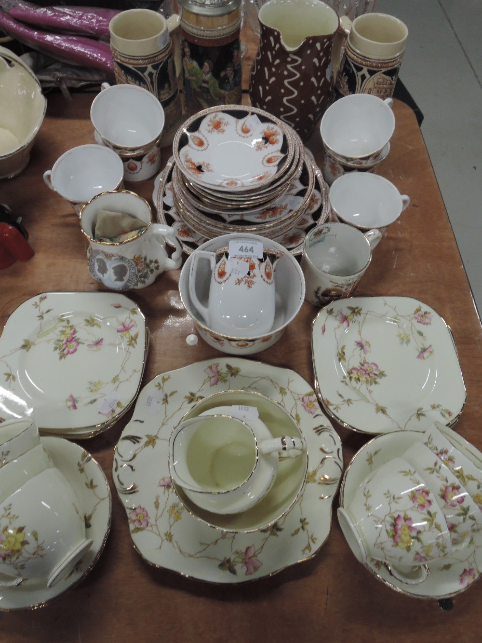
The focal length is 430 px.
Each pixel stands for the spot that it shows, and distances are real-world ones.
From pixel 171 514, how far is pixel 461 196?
154 cm

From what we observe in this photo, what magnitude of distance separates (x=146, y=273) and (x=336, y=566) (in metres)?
0.49

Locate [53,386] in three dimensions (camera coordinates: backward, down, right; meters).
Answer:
(-0.62, 0.09, -0.27)

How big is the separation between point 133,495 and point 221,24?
2.41 ft

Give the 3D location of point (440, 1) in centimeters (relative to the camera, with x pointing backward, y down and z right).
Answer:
(-209, -157, 98)

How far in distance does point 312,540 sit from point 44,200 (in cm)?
73

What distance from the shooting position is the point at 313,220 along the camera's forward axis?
0.73 m

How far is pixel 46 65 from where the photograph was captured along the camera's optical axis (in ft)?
3.02

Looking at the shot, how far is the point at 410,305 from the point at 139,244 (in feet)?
1.45

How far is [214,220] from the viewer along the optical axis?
0.67m

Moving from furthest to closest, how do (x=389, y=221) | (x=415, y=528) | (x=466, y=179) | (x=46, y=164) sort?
(x=466, y=179) > (x=46, y=164) > (x=389, y=221) > (x=415, y=528)

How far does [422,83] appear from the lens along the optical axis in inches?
72.4

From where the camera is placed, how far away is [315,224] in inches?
28.8

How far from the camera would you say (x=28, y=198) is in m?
0.81

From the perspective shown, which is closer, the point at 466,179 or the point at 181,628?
the point at 181,628

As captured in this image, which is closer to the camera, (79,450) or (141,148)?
(79,450)

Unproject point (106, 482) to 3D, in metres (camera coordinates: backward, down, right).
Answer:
(-0.53, 0.20, -0.17)

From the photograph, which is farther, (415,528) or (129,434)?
(129,434)

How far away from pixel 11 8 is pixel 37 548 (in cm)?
105

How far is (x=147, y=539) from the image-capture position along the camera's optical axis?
0.51 metres

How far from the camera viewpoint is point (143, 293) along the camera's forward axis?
718 millimetres

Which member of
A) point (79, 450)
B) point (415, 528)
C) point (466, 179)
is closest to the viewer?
point (415, 528)

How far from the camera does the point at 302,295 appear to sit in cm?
60
